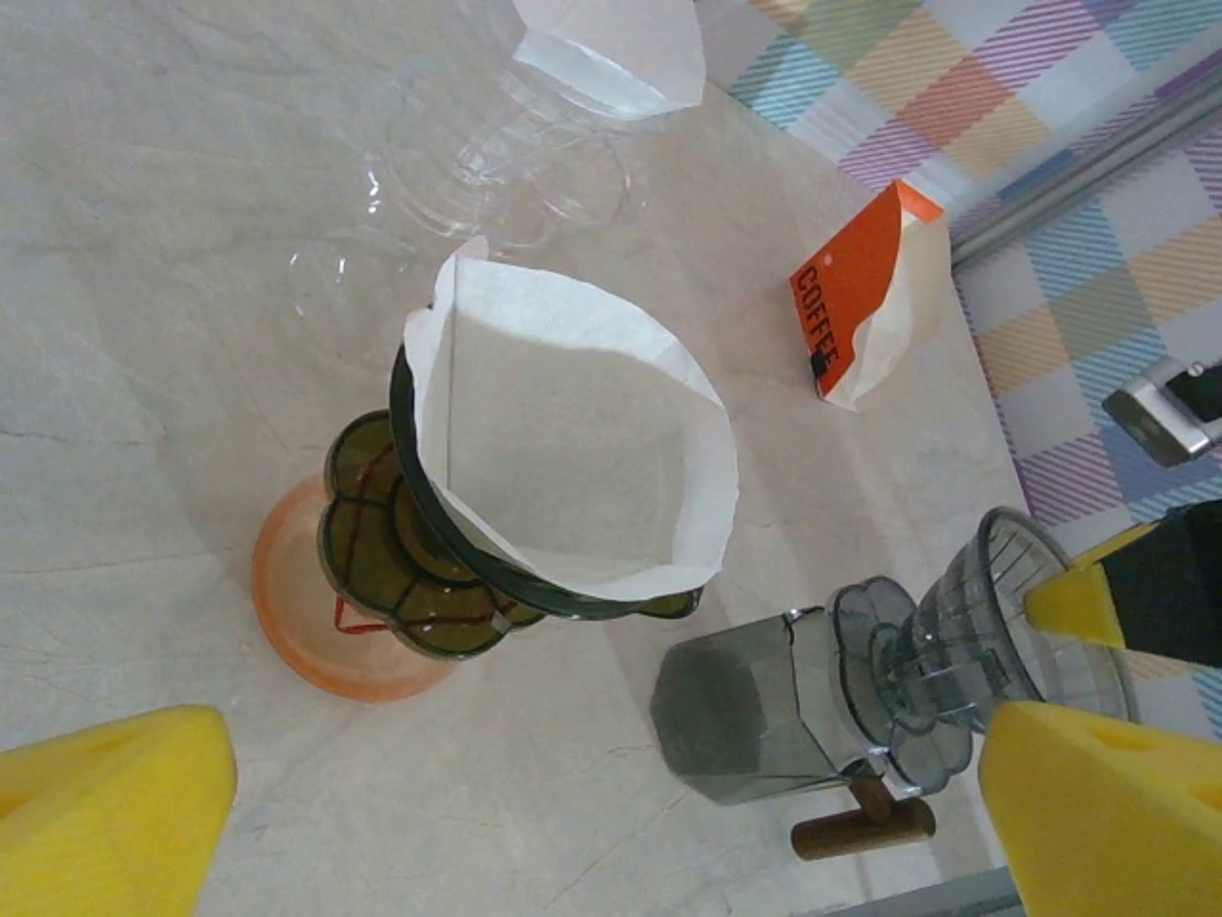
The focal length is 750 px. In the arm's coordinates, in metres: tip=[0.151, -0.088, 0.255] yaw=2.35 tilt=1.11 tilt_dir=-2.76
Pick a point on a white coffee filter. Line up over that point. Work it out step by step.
White coffee filter: pixel (573, 449)
Going straight down, the gripper lands at: (180, 836)
Offset right in the picture ≈ 0.063 m
Offset up in the picture ≈ 0.111 m
Picture right, in the arm's axes = (cos(yaw), sin(yaw)) = (cos(2.35), sin(2.35)) = (-0.703, 0.711)
Picture up, in the arm's axes = (-sin(yaw), cos(yaw)) = (-0.711, -0.703)
Move = offset right × picture right + offset up × picture up = 0.063 × (-0.703, 0.711) + 0.111 × (-0.711, -0.703) = (-0.123, -0.033) m
Goal = tip + move = (0.151, -0.088) + (-0.123, -0.033) = (0.028, -0.121) m
Length of the move = √((-0.123)² + (-0.033)²) = 0.127 m
Already lined up (within 0.02 m)? 0.127 ≥ 0.02, so no
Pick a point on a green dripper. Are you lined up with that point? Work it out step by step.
Green dripper: pixel (430, 564)
Going straight down, the gripper lands at: (180, 836)
Offset right in the picture ≈ 0.040 m
Offset up in the picture ≈ 0.080 m
Picture right, in the arm's axes = (cos(yaw), sin(yaw)) = (cos(2.35), sin(2.35)) = (-0.703, 0.711)
Picture up, in the arm's axes = (-sin(yaw), cos(yaw)) = (-0.711, -0.703)
Move = offset right × picture right + offset up × picture up = 0.040 × (-0.703, 0.711) + 0.080 × (-0.711, -0.703) = (-0.085, -0.028) m
Goal = tip + move = (0.151, -0.088) + (-0.085, -0.028) = (0.066, -0.116) m
Length of the move = √((-0.085)² + (-0.028)²) = 0.089 m
Lined up (within 0.02 m)? 0.089 ≥ 0.02, so no
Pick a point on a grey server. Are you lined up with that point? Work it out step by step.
Grey server: pixel (755, 717)
Going straight down, the gripper lands at: (180, 836)
Offset right in the picture ≈ 0.220 m
Offset up in the picture ≈ 0.053 m
Picture right, in the arm's axes = (cos(yaw), sin(yaw)) = (cos(2.35), sin(2.35)) = (-0.703, 0.711)
Picture up, in the arm's axes = (-sin(yaw), cos(yaw)) = (-0.711, -0.703)
Move = offset right × picture right + offset up × picture up = 0.220 × (-0.703, 0.711) + 0.053 × (-0.711, -0.703) = (-0.192, 0.119) m
Goal = tip + move = (0.151, -0.088) + (-0.192, 0.119) = (-0.041, 0.031) m
Length of the move = √((-0.192)² + 0.119²) = 0.226 m
Lined up (within 0.02 m)? 0.226 ≥ 0.02, so no
